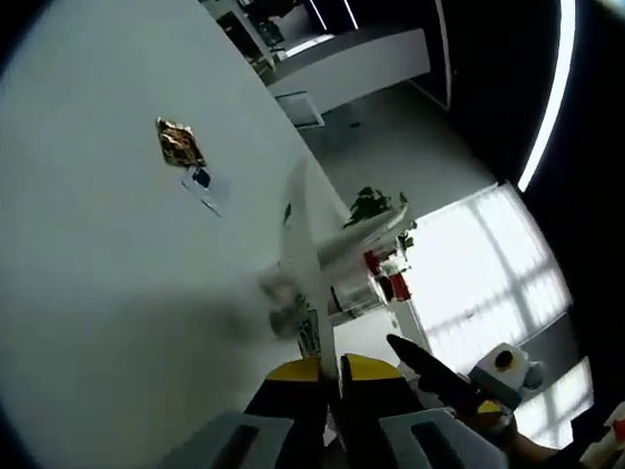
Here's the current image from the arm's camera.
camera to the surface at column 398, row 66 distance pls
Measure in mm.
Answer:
I'd estimate 2377 mm.
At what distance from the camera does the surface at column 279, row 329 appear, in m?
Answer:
It's about 0.265 m away.
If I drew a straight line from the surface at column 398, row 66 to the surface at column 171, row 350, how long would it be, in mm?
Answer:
Around 3396 mm, point to point.
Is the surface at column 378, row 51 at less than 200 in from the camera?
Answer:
Yes
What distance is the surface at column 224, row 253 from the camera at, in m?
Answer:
0.240 m from the camera.
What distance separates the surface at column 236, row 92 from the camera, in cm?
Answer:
Approximately 51.0 cm.
